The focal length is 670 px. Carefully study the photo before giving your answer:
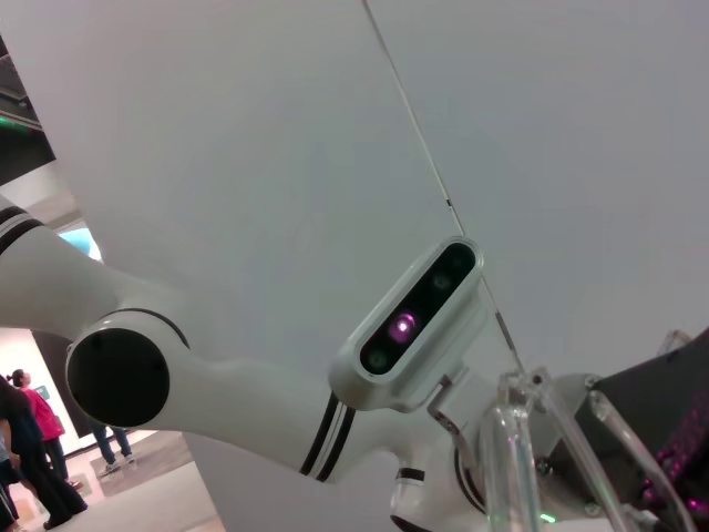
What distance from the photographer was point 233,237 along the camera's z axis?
0.721 meters

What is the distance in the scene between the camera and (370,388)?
0.287m

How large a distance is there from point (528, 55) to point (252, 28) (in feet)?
0.948

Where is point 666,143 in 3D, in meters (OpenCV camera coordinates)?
(0.313, -0.129, 0.698)

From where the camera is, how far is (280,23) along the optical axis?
705mm

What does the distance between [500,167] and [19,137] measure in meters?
4.699

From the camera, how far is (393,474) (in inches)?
28.93

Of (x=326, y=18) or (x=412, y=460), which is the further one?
(x=326, y=18)

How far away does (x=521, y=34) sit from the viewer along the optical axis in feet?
2.280

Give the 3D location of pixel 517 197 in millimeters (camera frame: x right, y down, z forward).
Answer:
(164, -74, 705)

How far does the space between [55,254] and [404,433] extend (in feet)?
0.814

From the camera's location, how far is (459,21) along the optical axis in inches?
27.41

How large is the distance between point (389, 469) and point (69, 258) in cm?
44.0

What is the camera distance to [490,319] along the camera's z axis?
71.3cm

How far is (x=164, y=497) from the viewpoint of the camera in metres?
3.787

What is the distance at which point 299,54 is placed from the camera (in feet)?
2.315

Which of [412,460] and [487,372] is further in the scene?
[487,372]

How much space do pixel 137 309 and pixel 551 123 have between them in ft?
1.539

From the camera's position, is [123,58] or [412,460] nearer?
[412,460]

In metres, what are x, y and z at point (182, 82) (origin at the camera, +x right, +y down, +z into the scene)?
(-0.190, -0.197, 0.714)

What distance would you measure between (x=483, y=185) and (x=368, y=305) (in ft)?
0.576
